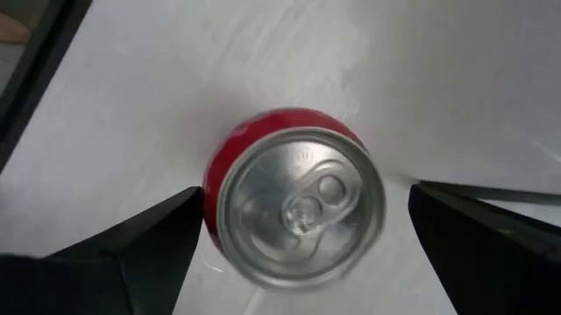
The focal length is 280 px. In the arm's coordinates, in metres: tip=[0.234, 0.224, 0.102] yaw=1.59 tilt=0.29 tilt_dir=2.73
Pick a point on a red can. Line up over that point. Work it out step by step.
Red can: pixel (294, 206)
Where the gripper would land: (306, 204)
Gap right in the image ≈ -0.009 m
Gap up in the image ≈ 0.005 m
Image right, in the arm's axes = (cos(yaw), sin(yaw)) = (cos(1.59), sin(1.59)) = (-0.019, 1.000)
Image up, in the arm's axes = (-sin(yaw), cos(yaw)) = (-1.000, -0.019)
Move = gap right × image right + gap up × image up = -0.009 × (-0.019, 1.000) + 0.005 × (-1.000, -0.019) = (-0.005, -0.009) m
Target = tip + move = (0.234, 0.224) + (-0.005, -0.009) = (0.229, 0.215) m
Length of the move = √((-0.005)² + (-0.009)²) = 0.010 m
Lined up before moving (within 0.02 m)? 0.010 < 0.02, so yes
